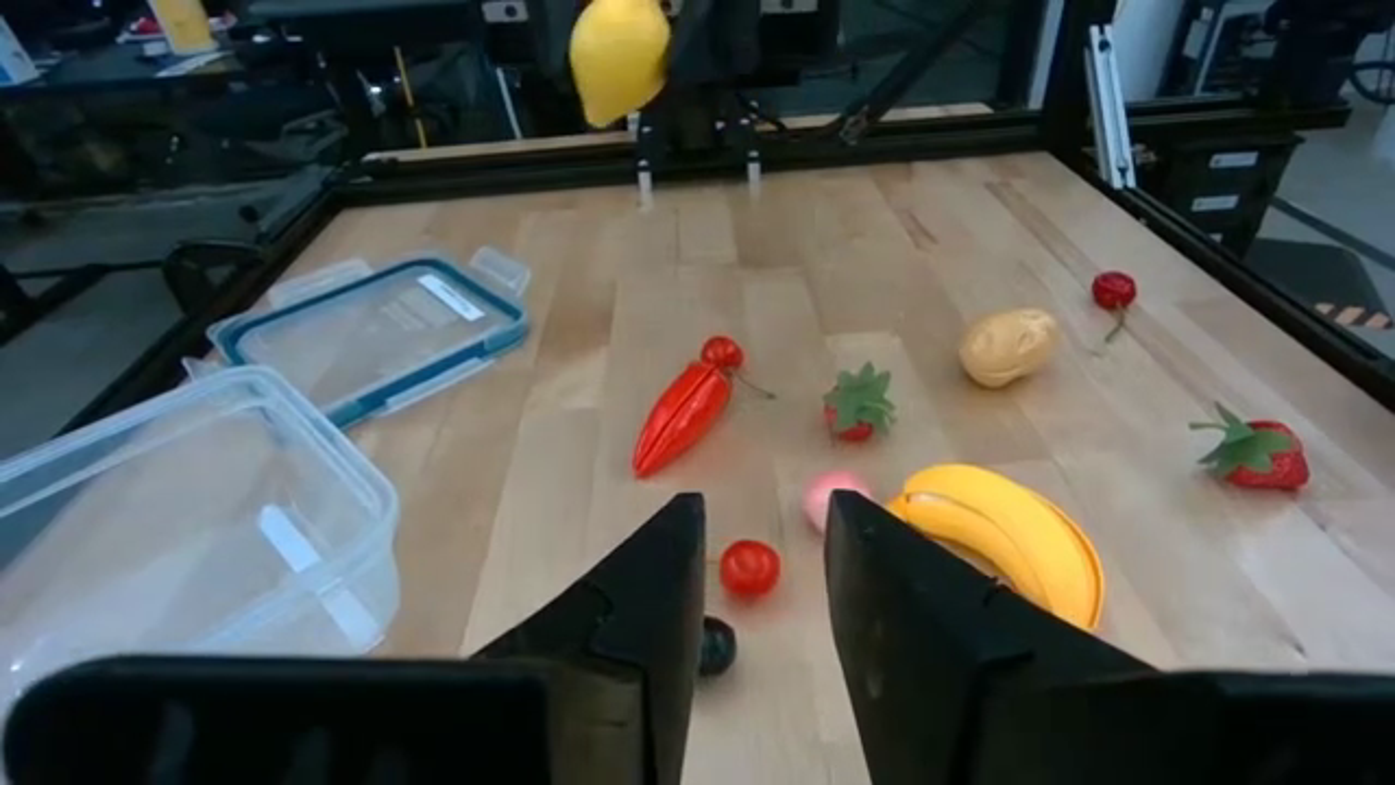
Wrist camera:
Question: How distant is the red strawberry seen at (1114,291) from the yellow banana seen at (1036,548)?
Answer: 26cm

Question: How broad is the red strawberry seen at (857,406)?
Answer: 3cm

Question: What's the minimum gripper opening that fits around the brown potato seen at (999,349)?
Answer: 4cm

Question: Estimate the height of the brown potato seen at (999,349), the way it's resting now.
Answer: 4cm

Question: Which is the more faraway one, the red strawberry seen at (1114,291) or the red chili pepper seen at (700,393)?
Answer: the red strawberry

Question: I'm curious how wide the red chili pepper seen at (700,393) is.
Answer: 3cm

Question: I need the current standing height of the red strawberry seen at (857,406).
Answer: 3cm

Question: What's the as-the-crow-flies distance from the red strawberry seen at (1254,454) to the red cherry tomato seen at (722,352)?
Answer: 27cm

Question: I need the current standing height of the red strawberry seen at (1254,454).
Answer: 3cm

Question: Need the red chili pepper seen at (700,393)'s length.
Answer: 7cm

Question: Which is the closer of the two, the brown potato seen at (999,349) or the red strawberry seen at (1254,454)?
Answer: the red strawberry

